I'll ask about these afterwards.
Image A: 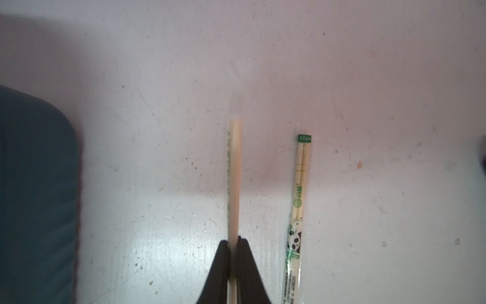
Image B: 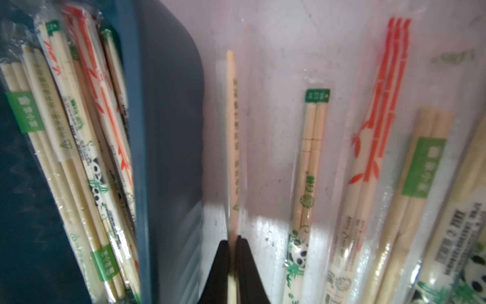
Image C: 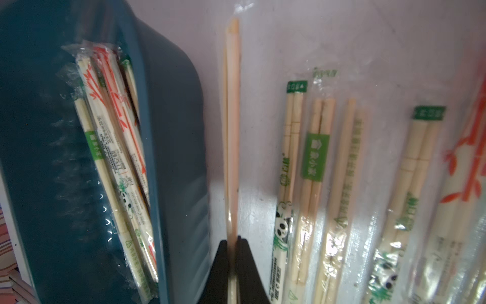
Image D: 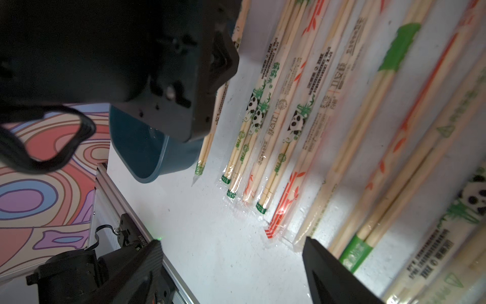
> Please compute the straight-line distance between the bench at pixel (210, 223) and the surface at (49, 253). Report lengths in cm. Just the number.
55.9
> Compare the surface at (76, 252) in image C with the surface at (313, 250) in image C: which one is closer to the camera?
surface at (313, 250) in image C
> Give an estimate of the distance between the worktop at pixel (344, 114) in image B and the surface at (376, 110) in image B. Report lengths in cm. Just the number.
1.3
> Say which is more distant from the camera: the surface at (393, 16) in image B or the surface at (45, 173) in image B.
surface at (45, 173) in image B
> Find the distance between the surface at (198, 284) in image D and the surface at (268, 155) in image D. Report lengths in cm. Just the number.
20.0
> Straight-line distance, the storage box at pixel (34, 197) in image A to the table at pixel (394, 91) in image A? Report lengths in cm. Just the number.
28.6
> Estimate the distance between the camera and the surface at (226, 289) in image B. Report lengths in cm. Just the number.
6.1
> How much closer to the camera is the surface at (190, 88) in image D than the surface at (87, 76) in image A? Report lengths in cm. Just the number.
7.3
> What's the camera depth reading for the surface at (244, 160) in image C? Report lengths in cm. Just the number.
12.4
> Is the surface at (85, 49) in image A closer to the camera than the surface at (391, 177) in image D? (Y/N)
N
